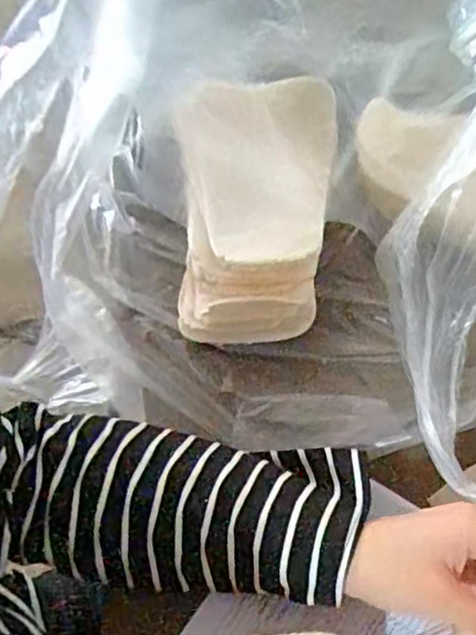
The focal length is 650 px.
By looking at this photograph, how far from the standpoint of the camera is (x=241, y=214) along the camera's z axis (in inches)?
18.34

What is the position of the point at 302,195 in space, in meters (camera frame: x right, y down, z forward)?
(0.047, -0.078, 0.463)

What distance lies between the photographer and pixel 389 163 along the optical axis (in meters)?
0.48

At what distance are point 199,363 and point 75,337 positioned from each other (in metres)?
0.09

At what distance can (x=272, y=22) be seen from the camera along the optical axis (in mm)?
523

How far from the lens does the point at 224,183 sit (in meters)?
0.48

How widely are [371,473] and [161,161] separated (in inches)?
12.04

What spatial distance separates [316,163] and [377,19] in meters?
0.14

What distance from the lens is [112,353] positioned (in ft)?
1.61

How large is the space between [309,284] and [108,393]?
0.16 metres

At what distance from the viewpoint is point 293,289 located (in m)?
0.46

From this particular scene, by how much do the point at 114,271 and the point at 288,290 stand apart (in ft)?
0.47

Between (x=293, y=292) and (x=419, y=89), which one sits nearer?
(x=293, y=292)

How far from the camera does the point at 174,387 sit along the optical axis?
1.549 feet

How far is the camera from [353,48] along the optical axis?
51.7 centimetres

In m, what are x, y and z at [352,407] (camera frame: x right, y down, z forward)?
(0.077, 0.061, 0.428)

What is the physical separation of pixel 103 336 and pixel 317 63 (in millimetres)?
248

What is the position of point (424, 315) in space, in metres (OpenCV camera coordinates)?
(0.109, 0.000, 0.374)

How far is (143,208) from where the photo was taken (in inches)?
21.61
